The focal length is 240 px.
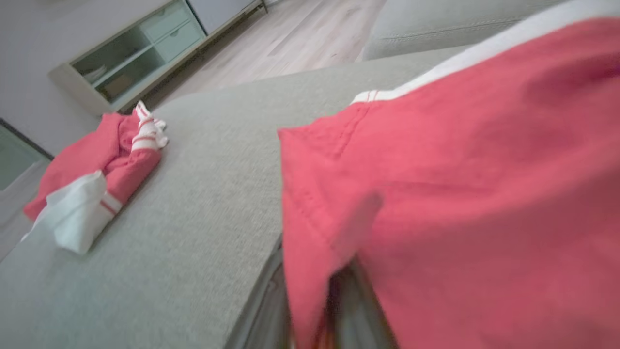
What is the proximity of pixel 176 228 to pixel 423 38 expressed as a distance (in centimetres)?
45.6

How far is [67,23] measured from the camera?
141.2 centimetres

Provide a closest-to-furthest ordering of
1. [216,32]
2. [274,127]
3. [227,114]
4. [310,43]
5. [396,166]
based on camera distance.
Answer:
[396,166] → [274,127] → [227,114] → [310,43] → [216,32]

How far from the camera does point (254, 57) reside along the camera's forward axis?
5.583ft

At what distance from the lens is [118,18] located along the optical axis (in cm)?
163.3

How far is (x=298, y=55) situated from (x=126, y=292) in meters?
1.563

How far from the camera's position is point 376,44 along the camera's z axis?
0.436 m

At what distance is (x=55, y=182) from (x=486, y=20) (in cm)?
60.3

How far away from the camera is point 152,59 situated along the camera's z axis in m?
1.770

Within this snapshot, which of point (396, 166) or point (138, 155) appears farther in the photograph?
point (138, 155)

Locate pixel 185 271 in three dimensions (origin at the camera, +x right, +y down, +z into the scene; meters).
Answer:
(-0.089, 0.054, 0.167)

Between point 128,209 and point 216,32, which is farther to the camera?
point 216,32

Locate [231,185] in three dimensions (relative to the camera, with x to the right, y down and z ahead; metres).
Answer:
(-0.068, -0.008, 0.204)

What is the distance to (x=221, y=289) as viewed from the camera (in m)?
0.148

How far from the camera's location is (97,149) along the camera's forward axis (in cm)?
28.5

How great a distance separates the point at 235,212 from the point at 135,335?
0.345ft

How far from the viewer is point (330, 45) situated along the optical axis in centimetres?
136.0
